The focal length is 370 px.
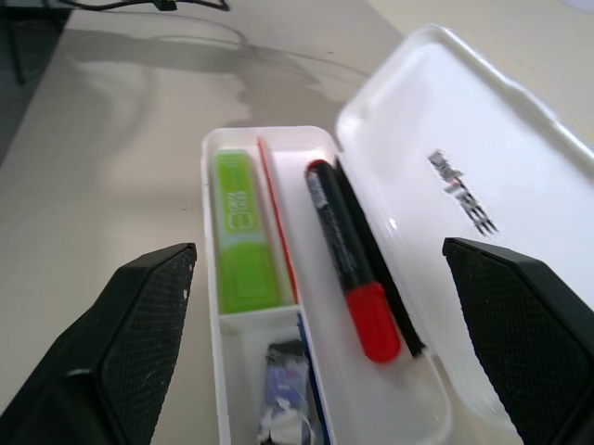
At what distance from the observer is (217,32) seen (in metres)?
0.358

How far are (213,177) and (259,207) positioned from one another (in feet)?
0.103

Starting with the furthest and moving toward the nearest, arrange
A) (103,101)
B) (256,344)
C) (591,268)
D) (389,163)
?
(103,101) → (389,163) → (256,344) → (591,268)

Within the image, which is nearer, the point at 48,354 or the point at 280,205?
the point at 48,354

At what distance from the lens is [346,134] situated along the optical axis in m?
0.221

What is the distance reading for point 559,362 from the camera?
5.9 cm

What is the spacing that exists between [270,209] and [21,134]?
16.6cm

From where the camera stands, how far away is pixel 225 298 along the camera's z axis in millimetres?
152

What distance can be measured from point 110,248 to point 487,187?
0.555ft

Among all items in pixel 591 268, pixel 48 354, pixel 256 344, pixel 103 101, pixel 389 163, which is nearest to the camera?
pixel 48 354

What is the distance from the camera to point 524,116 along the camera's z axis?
137 millimetres

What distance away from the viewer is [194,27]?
36.1 centimetres

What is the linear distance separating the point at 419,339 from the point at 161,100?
0.234m

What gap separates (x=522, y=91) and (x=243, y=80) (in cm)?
21.7

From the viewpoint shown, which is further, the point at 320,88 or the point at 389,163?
the point at 320,88

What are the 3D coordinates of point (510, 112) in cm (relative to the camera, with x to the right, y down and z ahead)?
(8.6, -4.3, 14.2)

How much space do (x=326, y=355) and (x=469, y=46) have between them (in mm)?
150

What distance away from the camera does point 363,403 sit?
13.6 centimetres

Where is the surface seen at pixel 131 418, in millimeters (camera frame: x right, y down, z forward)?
(-28, 34, 63)

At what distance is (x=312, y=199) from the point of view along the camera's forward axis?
0.201 metres

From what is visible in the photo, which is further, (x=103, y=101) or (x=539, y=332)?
(x=103, y=101)

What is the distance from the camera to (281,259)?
0.570 ft

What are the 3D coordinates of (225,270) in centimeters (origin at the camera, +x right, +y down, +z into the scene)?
(-2.9, 2.1, 16.0)
